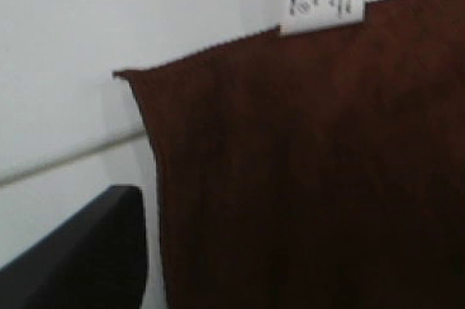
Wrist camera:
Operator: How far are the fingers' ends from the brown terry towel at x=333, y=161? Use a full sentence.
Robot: The straight-line distance between the gripper tips and the brown terry towel is 9.1 cm.
